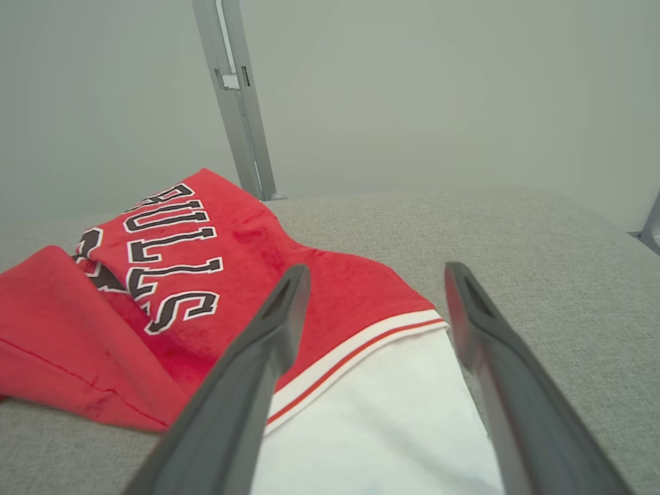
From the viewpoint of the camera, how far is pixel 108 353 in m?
0.221

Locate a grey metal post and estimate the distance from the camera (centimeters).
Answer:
[238,96], 67.5 centimeters

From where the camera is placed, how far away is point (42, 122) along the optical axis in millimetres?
698

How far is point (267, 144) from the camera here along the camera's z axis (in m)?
0.732

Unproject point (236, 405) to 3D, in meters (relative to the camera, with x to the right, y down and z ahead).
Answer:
(-0.018, 0.030, 0.065)

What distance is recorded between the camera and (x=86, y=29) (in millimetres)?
609

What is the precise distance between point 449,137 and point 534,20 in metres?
0.257

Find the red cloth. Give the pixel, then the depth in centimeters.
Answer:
[350, 295], 23.8 centimeters

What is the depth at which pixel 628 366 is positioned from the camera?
0.194 m

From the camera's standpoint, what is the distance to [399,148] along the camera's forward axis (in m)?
0.723

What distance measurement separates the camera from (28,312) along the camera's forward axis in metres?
0.239

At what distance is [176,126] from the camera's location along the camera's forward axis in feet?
2.299

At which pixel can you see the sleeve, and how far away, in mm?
(365, 425), 184 mm

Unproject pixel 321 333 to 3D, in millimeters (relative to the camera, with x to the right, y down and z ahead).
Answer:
(-5, 56, 223)

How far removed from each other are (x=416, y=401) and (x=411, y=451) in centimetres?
2.7

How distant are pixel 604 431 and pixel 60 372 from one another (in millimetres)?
317

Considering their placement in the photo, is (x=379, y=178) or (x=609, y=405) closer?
(x=609, y=405)

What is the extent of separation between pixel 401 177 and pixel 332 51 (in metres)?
0.292

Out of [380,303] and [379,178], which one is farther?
[379,178]

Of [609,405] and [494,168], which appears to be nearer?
[609,405]
